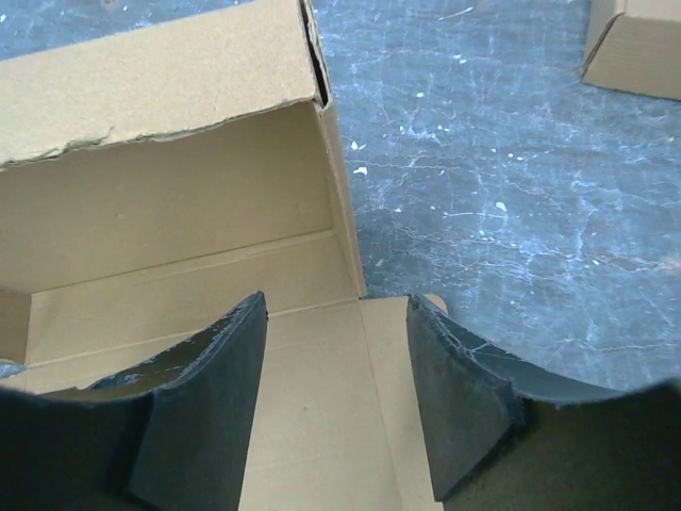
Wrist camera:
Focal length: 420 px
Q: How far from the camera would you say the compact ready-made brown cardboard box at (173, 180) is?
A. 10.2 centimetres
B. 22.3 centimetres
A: B.
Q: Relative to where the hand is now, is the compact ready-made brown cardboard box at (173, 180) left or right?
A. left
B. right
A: A.
